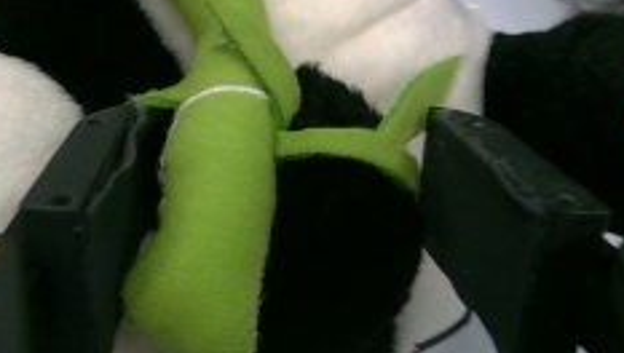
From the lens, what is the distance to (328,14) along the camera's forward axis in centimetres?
10.6

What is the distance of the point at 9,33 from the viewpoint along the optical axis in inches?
4.11

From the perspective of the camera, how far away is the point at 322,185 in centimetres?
9.8

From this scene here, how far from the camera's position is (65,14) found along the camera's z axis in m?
0.10

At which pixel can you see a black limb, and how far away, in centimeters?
[336, 268], 10.1 centimeters

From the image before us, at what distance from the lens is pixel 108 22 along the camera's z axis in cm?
10.2

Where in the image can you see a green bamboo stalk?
(218, 201)

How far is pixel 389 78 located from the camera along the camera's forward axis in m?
0.11

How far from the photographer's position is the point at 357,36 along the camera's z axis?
0.355 ft

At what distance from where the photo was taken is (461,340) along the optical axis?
199 mm

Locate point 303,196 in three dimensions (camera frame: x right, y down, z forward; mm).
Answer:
(-2, 3, 97)
